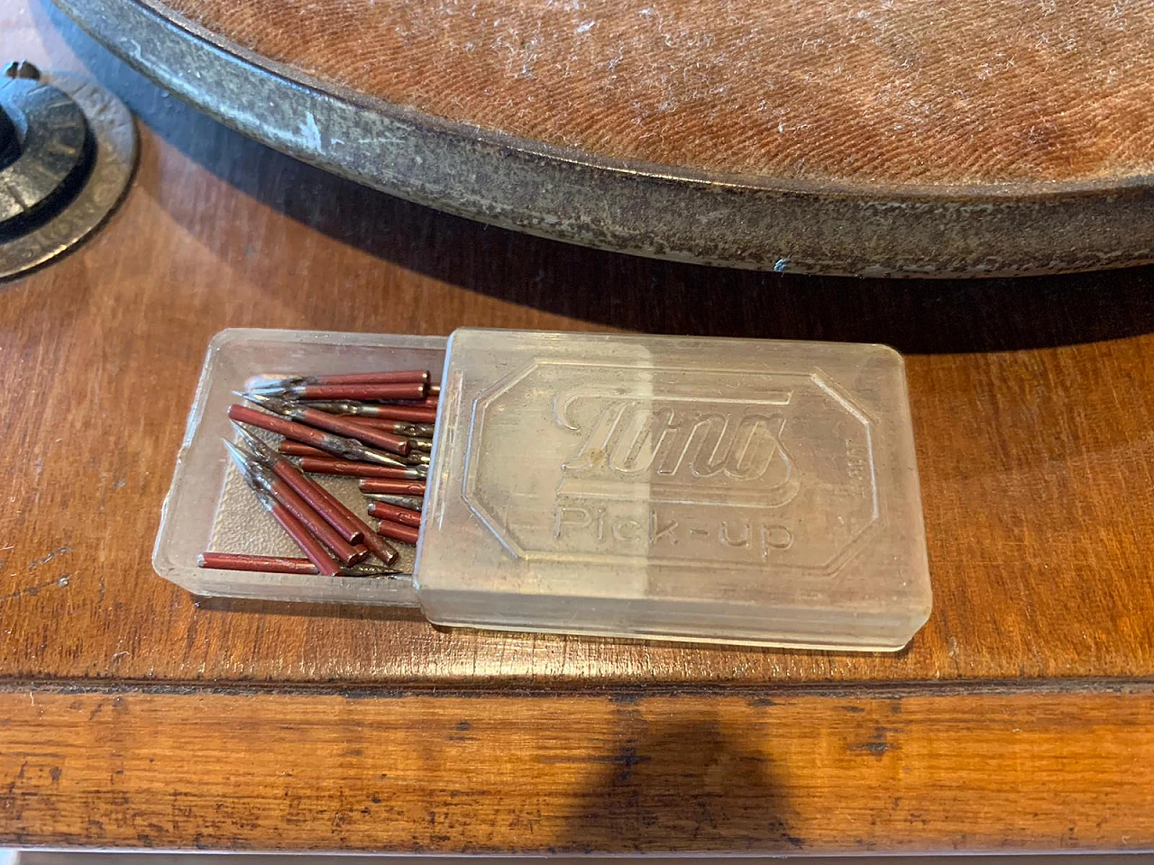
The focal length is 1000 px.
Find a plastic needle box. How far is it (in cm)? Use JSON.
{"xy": [609, 485], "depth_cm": 8.3}
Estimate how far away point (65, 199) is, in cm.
9.9
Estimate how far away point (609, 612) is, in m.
0.08
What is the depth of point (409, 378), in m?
0.09
